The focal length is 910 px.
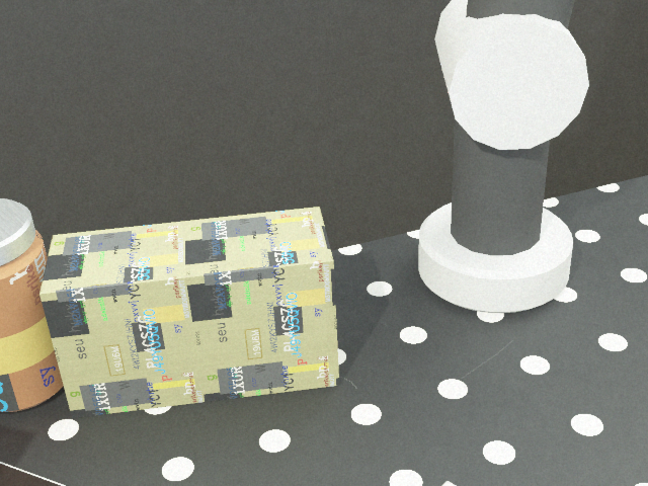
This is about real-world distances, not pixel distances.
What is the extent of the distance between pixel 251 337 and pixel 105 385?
9.3cm

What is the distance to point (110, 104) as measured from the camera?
0.864m

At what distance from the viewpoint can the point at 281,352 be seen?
1.817 feet

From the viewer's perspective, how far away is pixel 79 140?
870 millimetres

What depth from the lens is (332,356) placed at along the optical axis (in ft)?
1.840

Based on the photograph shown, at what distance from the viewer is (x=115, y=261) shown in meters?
0.531

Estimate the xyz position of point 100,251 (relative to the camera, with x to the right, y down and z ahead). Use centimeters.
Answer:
(-13.2, 0.5, 54.1)

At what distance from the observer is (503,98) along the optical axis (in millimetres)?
550

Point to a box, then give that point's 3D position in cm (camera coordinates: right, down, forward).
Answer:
[192,311], at (-7.6, 4.0, 52.9)

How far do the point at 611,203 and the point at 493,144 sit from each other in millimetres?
223

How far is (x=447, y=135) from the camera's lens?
3.333 ft

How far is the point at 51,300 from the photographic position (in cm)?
51.2

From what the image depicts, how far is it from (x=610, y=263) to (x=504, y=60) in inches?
8.33

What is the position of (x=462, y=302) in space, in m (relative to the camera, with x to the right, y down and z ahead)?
(0.095, 0.041, 0.630)

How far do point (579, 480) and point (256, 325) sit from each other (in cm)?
20.1
